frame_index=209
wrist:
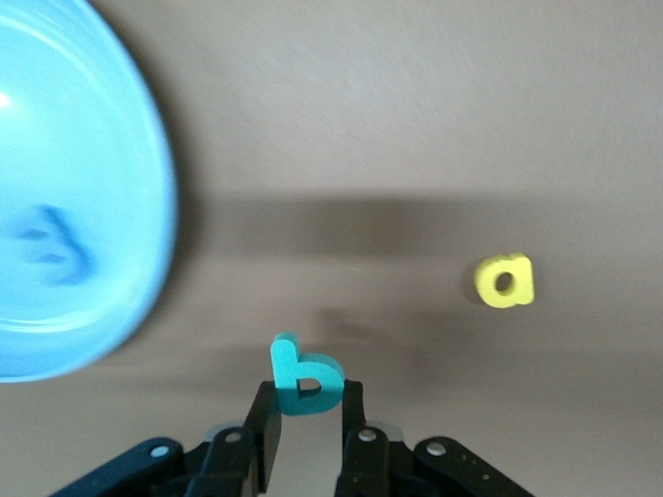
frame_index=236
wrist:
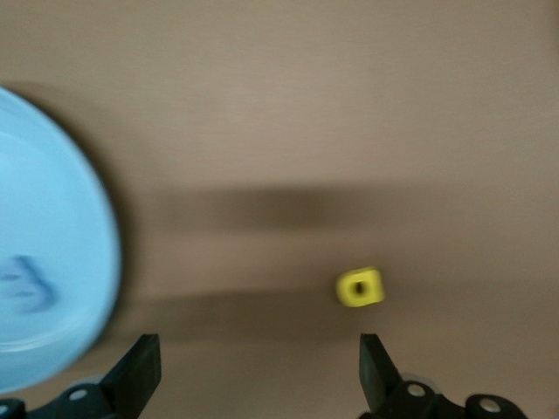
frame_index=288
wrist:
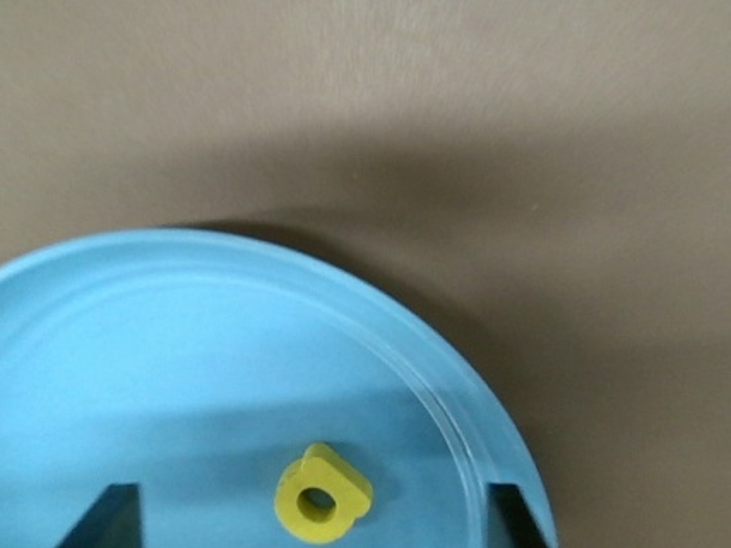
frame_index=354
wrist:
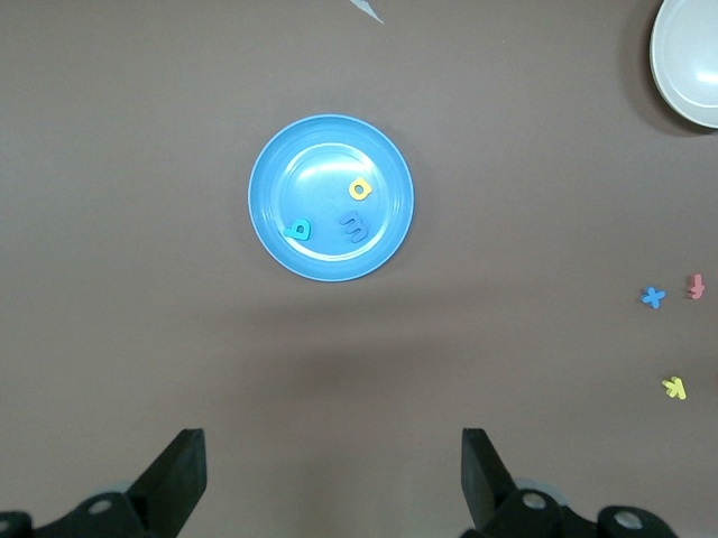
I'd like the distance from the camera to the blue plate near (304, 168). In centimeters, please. 53.2 cm
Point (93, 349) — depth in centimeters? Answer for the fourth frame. 56.7 cm
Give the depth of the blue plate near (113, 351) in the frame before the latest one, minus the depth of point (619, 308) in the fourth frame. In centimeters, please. -38.2 cm
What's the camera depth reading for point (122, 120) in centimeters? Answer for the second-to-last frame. 18.2 cm
